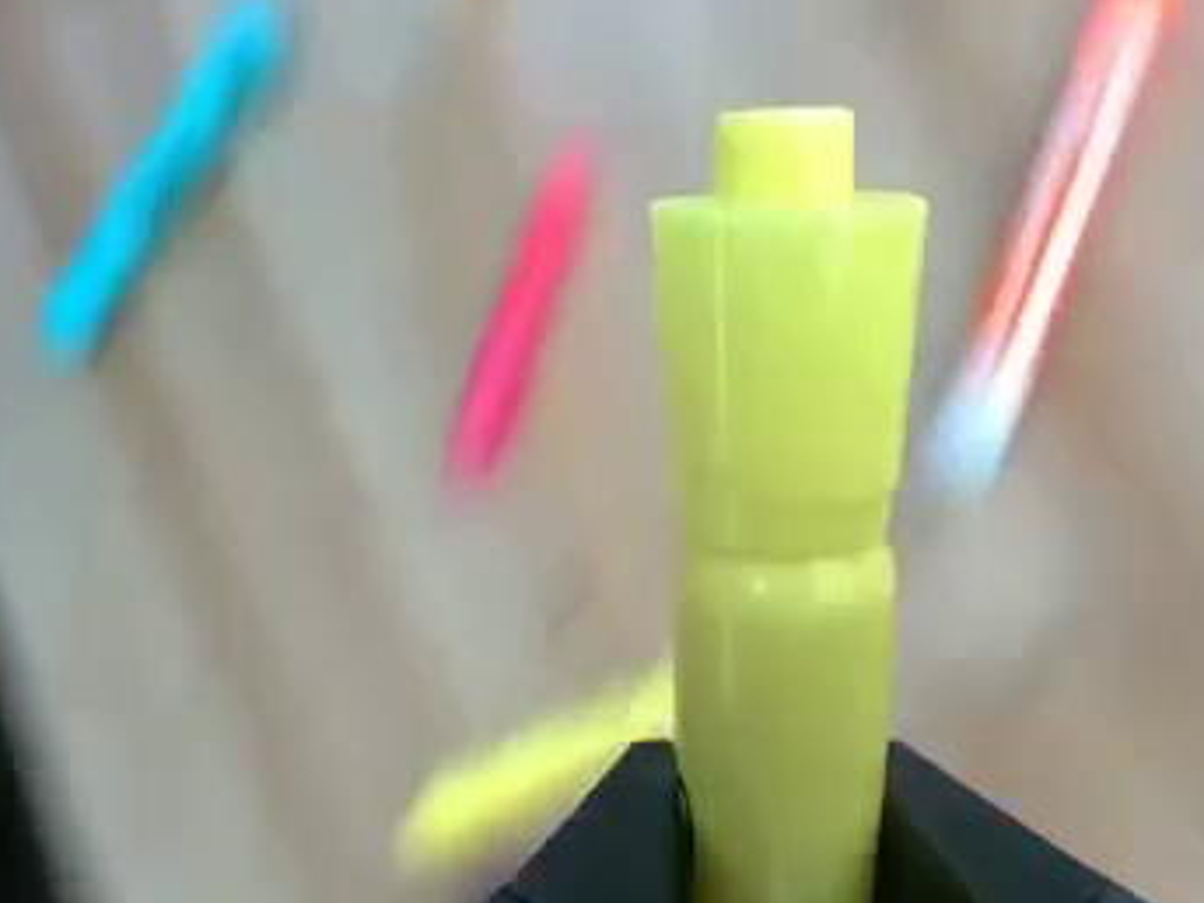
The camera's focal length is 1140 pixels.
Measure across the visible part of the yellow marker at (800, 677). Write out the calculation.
True span ≈ 1.7 cm
Opposite edges: (677, 677), (890, 677)
Apparent span = 890 - 677 = 213 px
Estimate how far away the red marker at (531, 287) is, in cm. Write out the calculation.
True span ≈ 9.8 cm
Opposite edges: (465, 480), (583, 140)
Apparent span = √((583 - 465)² + (480 - 140)²) = 360 px
Distance from the camera = focal length · true span / apparent span = 1140 · 9.8 / 360 = 31.0 cm
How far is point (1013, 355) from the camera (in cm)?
26.7
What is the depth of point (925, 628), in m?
0.271
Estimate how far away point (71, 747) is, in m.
0.353
